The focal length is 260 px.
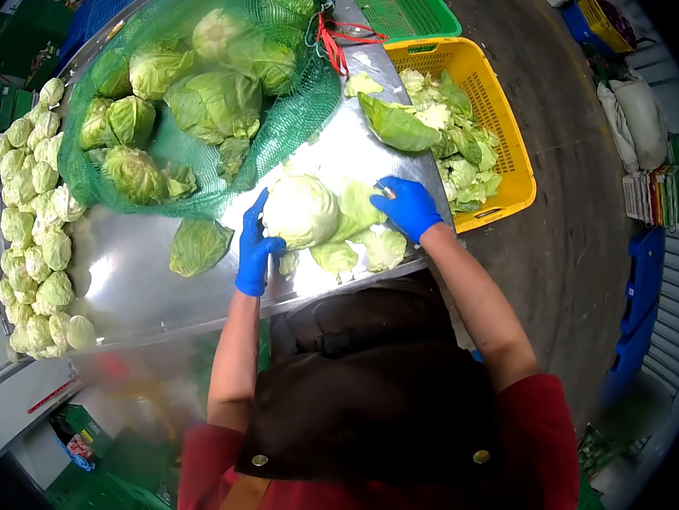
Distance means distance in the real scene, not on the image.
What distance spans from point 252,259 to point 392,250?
255 mm

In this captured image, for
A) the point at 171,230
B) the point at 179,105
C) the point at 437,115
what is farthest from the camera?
the point at 171,230

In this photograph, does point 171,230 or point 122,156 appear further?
point 171,230

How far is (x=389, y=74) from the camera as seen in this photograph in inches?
17.22

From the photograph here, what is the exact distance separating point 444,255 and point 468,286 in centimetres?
5.6

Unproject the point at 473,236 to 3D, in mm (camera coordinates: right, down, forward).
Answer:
(703, -95, 1246)

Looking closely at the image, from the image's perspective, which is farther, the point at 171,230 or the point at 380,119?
the point at 171,230

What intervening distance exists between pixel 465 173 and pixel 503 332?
25.02 inches

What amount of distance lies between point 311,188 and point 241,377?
307 mm

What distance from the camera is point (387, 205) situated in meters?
0.406

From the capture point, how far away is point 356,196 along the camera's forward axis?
1.476 ft

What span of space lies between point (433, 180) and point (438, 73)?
686 millimetres

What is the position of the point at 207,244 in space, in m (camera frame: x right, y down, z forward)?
(-0.257, -0.020, 0.466)

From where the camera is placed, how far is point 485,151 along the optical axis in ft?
2.517

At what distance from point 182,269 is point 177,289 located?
0.275 feet

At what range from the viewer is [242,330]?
373mm

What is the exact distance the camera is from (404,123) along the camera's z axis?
1.184 ft

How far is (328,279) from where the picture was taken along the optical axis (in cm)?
51.2

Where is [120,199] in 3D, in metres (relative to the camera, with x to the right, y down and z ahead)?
(-0.400, -0.101, 0.346)

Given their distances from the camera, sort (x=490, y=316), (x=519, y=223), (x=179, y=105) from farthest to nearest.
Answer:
(x=519, y=223), (x=179, y=105), (x=490, y=316)

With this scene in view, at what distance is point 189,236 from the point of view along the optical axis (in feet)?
1.483

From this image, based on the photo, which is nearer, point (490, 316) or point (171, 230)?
point (490, 316)

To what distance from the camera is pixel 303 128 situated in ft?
1.358
